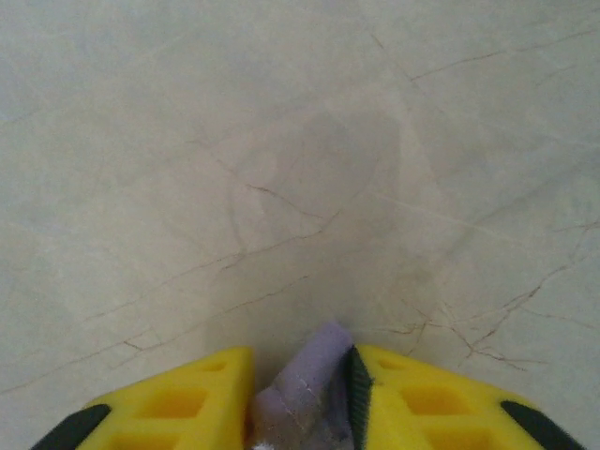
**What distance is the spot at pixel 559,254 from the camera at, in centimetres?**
8.3 centimetres, roughly.

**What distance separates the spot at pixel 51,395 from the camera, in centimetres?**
The depth is 10.3 centimetres.

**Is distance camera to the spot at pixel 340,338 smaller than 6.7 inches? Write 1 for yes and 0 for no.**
1

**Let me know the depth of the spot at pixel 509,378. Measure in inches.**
About 3.5 inches from the camera.

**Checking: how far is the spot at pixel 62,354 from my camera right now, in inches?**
Somewhere near 3.9 inches.

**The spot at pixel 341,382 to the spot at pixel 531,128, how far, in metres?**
0.071 metres or so.

